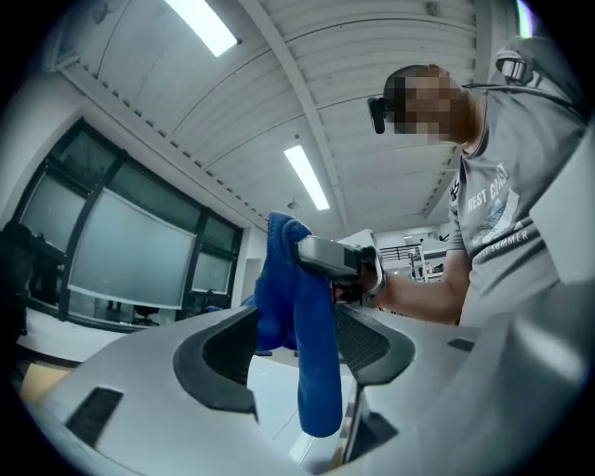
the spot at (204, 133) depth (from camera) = 135 centimeters
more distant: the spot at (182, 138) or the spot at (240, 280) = the spot at (240, 280)
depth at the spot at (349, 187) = 224 centimeters
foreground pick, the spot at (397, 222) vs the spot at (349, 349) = the spot at (349, 349)
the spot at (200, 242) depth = 217 centimeters
